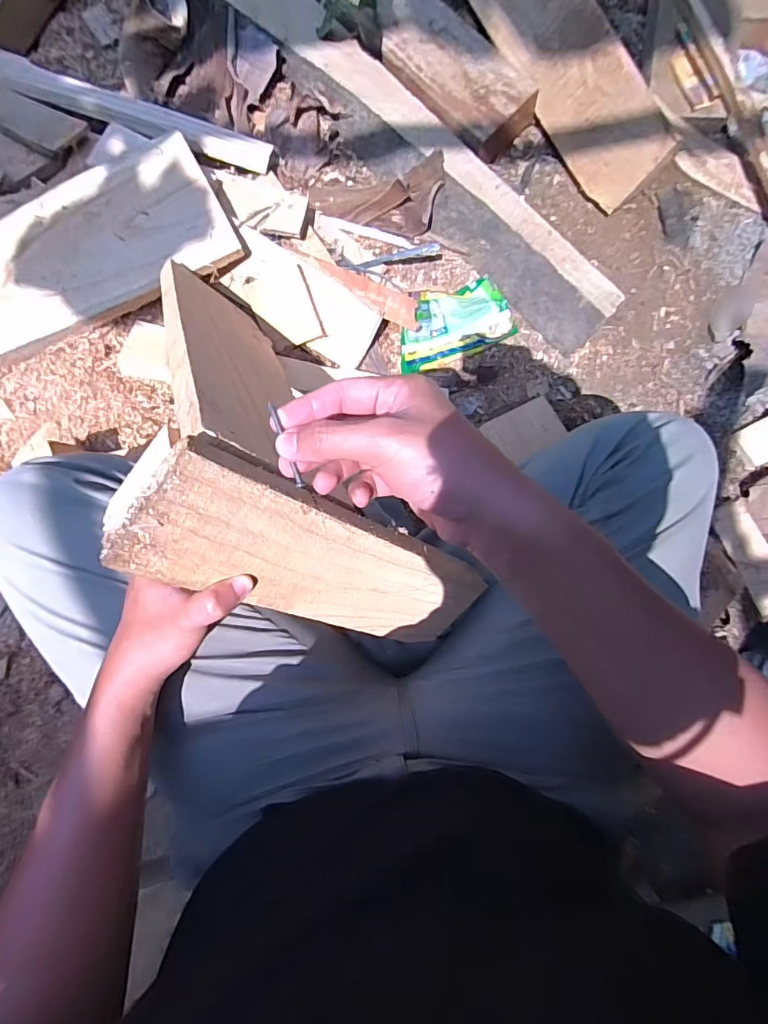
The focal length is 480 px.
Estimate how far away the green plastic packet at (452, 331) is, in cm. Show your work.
Edges: (400, 359), (512, 312)
True size ≈ 17.6 cm
Size in the image = √((512 − 400)² + (359 − 312)²) = 121 px
Depth = focal length × true size ÷ size in the image = 480 × 17.6 ÷ 121 = 69.8 cm
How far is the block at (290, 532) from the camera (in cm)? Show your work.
Edges: (117, 491), (486, 588)
True size ≈ 29.5 cm
Size in the image = √((486 − 117)² + (588 − 491)²) = 382 px
Depth = focal length × true size ÷ size in the image = 480 × 29.5 ÷ 382 = 37.1 cm
